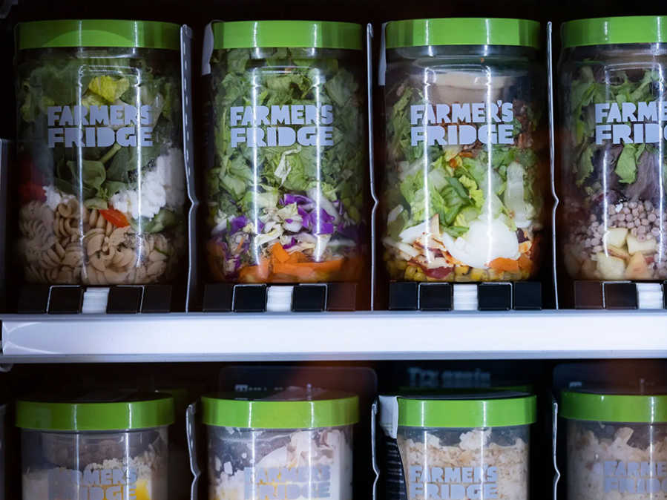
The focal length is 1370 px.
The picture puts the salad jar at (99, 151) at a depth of eighty-eight centimetres.
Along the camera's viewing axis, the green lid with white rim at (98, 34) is eighty-eight centimetres out.
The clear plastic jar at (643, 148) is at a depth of eighty-seven centimetres.
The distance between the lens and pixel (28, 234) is eighty-nine centimetres.
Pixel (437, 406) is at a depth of eighty-nine centimetres.
